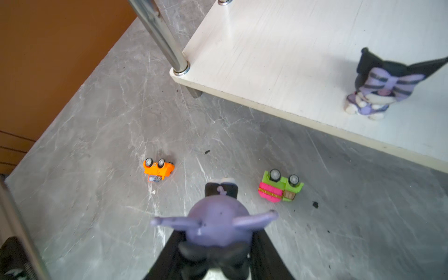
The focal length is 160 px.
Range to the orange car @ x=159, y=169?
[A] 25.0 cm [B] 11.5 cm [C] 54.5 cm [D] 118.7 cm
[A]
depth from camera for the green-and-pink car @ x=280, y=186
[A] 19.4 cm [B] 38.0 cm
[A]
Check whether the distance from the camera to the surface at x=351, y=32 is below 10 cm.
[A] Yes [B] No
[B]
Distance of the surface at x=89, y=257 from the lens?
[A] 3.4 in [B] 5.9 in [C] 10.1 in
[C]
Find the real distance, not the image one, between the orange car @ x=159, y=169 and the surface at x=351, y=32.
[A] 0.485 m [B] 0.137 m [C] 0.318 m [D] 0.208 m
[C]
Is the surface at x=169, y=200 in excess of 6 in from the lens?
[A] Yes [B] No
[A]
